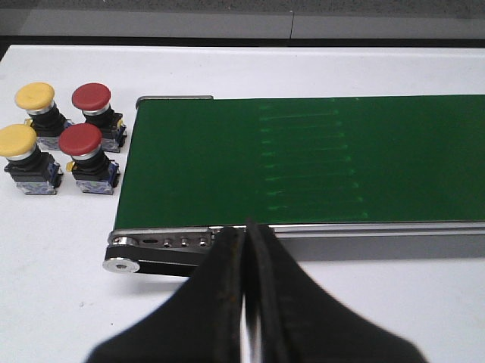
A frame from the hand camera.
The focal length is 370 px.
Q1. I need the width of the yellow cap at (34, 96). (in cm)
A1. About 3.7 centimetres.

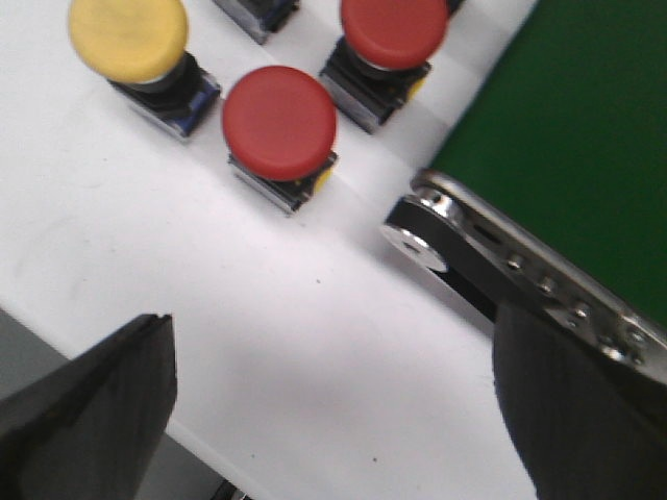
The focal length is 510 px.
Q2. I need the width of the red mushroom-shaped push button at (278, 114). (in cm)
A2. About 3.8 centimetres.

